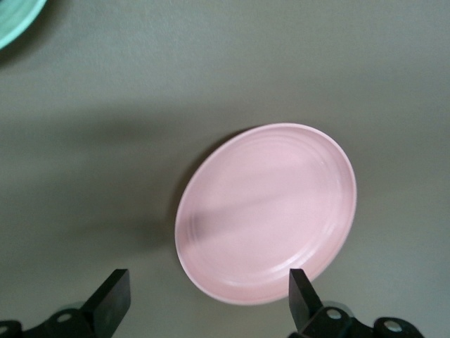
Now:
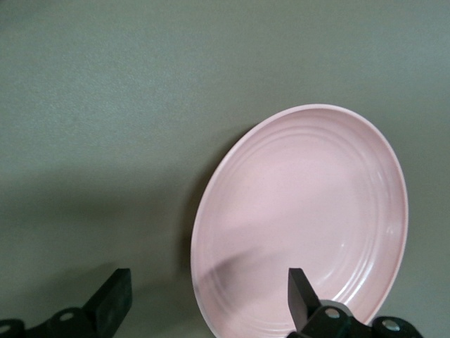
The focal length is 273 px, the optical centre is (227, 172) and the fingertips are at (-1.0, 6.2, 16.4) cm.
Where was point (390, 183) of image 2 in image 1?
[344, 190]
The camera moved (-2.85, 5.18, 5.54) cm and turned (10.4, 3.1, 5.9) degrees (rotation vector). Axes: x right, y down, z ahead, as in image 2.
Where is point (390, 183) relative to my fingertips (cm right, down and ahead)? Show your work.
Match in image 1: (344, 190)
Lens distortion: small
With the camera's turn undone = (344, 190) rotated by (-10.4, -3.1, -5.9) degrees = (333, 228)
Shift in x = 333 − 390 = -57 px
Pixels from centre = 333 − 227 = 106 px
Depth = (focal length × move right − pixels from centre × move ahead) / shift = (273 × (-2.85) − 106 × 5.54) / (-57) = (-778.05 − 587.24) / (-57) = -1365.29 / (-57) = 24.0 cm
Right of the camera = (x − centre x) × depth / focal length = (390 − 227) × 24.0 / 273 = 14.3 cm
Down from the camera = (y − centre y) × depth / focal length = (183 − 172) × 24.0 / 273 = 1.0 cm
Offset = (right, down, depth) − fingertips = (14.3, 1.0, 24.0) − (-1.0, 6.2, 16.4) = (15.3, -5.2, 7.6) cm
Is that point where the fingertips would close? no
